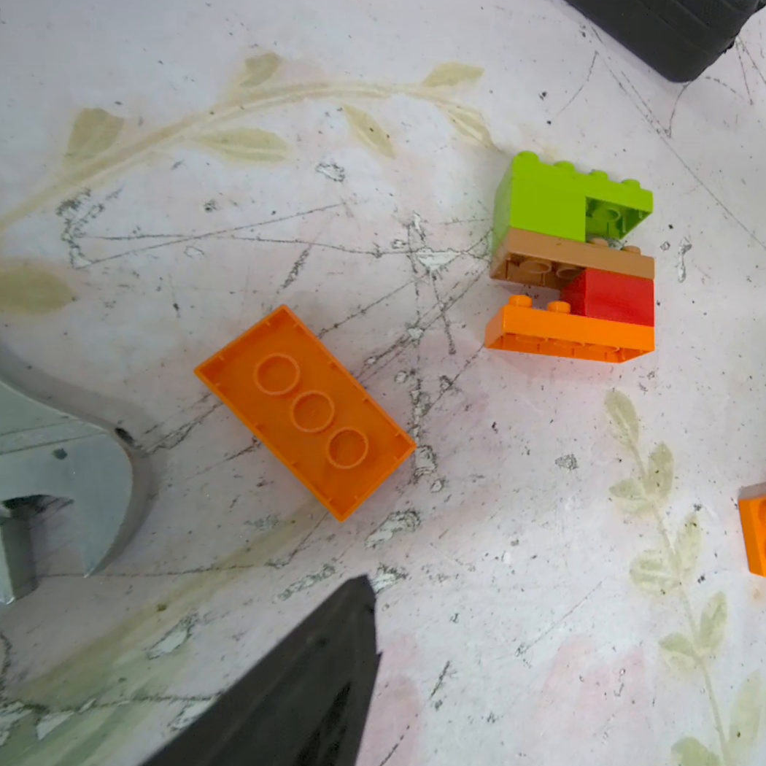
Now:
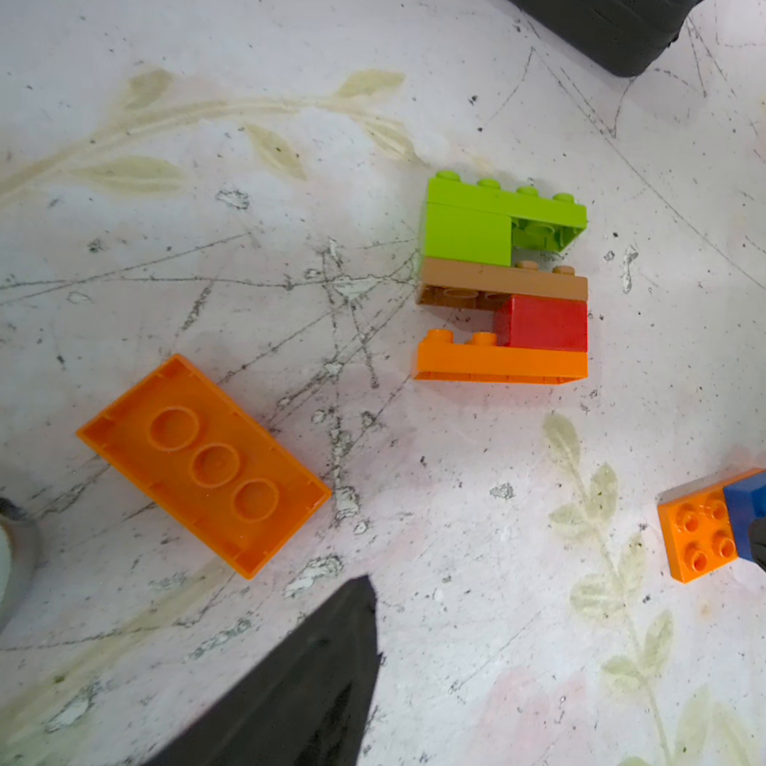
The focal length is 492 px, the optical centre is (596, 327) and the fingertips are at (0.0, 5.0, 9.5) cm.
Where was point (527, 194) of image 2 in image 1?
[599, 177]
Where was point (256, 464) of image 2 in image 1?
[349, 414]
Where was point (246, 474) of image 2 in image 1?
[340, 422]
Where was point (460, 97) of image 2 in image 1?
[532, 92]
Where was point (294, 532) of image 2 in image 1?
[382, 481]
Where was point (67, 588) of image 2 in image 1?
[172, 521]
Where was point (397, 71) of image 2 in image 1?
[476, 65]
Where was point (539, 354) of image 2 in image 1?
[610, 326]
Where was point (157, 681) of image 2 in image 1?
[249, 617]
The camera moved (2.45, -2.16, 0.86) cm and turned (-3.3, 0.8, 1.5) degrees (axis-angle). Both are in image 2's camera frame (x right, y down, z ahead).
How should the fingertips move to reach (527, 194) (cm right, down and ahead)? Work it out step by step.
In image 1: (599, 177)
Lens distortion: small
Corrected for the turn = (599, 177) rotated by (3.3, -0.8, -1.5) degrees = (588, 145)
Disparity in x = 588 - 527 = 61 px
Pixels from centre = 588 - 596 = -8 px
Depth = (focal length * move right - pixels from centre * move ahead) / disparity = (492 * 2.45 - (-8) * 0.86) / 61 = (1205.4 - (-6.88)) / 61 = 1212.28 / 61 = 19.9 cm
Right of the camera ≈ -2.8 cm
Down from the camera ≈ -5.1 cm
From the fingertips = (right, down, depth) - fingertips = (-2.8, -5.1, 19.9) - (0.0, 5.0, 9.5) = (-2.8, -10.1, 10.4) cm
Between the fingers? no
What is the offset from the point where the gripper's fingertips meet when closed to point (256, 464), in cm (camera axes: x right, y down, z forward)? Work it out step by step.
In image 1: (349, 414)
Lens distortion: small
Corrected for the turn = (349, 414) rotated by (3.3, -0.8, -1.5) degrees = (345, 392)
Disparity in x = 345 - 256 = 89 px
Pixels from centre = 345 - 596 = -251 px
Depth = (focal length * move right - pixels from centre * move ahead) / disparity = (492 * 2.45 - (-251) * 0.86) / 89 = (1205.4 - (-215.86)) / 89 = 1421.26 / 89 = 16.0 cm
Right of the camera ≈ -11.0 cm
Down from the camera ≈ 4.2 cm
From the fingertips = (right, down, depth) - fingertips = (-11.0, 4.2, 16.0) - (0.0, 5.0, 9.5) = (-11.0, -0.8, 6.5) cm
Between the fingers? no
